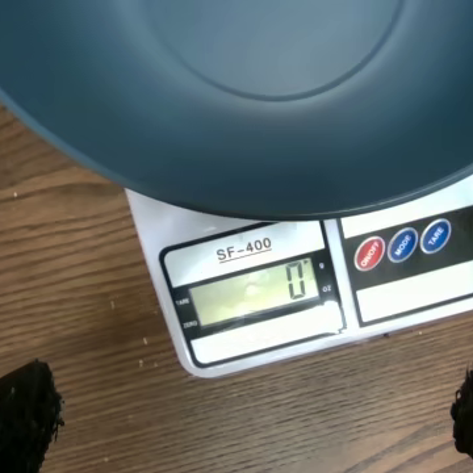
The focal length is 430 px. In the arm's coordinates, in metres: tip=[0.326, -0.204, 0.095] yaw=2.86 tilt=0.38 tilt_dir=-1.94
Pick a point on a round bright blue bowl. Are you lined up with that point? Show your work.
Round bright blue bowl: at (279, 79)
Going straight down, the gripper lands at: (257, 302)
Error right in the picture ≈ 0.006 m
Error up in the picture ≈ 0.086 m
Picture right, in the arm's axes = (cos(yaw), sin(yaw)) = (cos(2.86), sin(2.86)) = (-0.961, 0.278)
Picture up, in the arm's axes = (-sin(yaw), cos(yaw)) = (-0.278, -0.961)
Move = error right · picture right + error up · picture up = 0.006 · (-0.961, 0.278) + 0.086 · (-0.278, -0.961) = (-0.030, -0.081) m
Goal = tip + move = (0.326, -0.204) + (-0.030, -0.081) = (0.296, -0.285) m
Distance to move = √((-0.030)² + (-0.081)²) = 0.086 m
Lined up (within 0.02 m)? 0.086 ≥ 0.02, so no
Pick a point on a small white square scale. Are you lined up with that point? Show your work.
Small white square scale: at (423, 281)
Going straight down, the gripper lands at: (257, 302)
Error right in the picture ≈ 0.071 m
Error up in the picture ≈ 0.009 m
Picture right, in the arm's axes = (cos(yaw), sin(yaw)) = (cos(2.86), sin(2.86)) = (-0.961, 0.278)
Picture up, in the arm's axes = (-sin(yaw), cos(yaw)) = (-0.278, -0.961)
Move = error right · picture right + error up · picture up = 0.071 · (-0.961, 0.278) + 0.009 · (-0.278, -0.961) = (-0.071, 0.011) m
Goal = tip + move = (0.326, -0.204) + (-0.071, 0.011) = (0.255, -0.193) m
Distance to move = √((-0.071)² + 0.011²) = 0.072 m
Lined up (within 0.02 m)? 0.072 ≥ 0.02, so no
